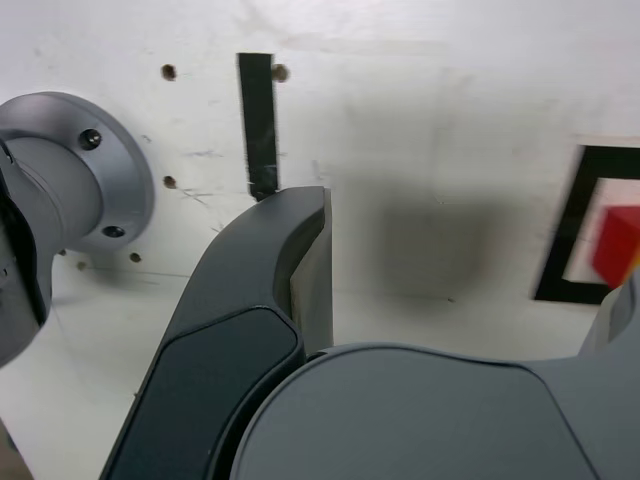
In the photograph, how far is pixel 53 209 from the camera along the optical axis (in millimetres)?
215

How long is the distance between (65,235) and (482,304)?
0.271 m

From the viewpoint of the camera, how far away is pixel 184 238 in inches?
10.89

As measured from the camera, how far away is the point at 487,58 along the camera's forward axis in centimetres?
20.0

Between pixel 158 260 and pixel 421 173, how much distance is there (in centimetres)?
19.6

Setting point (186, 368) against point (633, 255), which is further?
point (633, 255)

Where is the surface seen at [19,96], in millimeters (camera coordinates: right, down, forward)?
(-186, -90, 242)

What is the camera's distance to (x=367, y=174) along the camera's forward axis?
23.8cm

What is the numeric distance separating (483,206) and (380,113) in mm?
85

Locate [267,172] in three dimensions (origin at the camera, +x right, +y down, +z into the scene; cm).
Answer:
(-3.1, -4.3, 24.5)

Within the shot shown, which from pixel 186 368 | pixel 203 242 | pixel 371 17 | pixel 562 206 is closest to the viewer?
pixel 186 368

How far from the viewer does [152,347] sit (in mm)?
334

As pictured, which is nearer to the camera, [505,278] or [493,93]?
[493,93]

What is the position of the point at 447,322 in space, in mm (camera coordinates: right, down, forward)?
(95, 59, 282)

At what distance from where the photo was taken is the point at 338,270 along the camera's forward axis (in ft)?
0.894

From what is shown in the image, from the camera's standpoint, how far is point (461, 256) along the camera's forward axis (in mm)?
256

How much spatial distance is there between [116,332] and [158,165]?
0.164 meters

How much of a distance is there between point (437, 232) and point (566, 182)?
0.078m

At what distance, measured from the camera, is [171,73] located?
0.224 metres

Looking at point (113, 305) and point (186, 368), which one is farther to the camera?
point (113, 305)

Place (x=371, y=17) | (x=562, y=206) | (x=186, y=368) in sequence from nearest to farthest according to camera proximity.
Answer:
(x=186, y=368)
(x=371, y=17)
(x=562, y=206)

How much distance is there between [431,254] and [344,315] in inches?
3.12

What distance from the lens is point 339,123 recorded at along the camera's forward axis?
22.6 centimetres
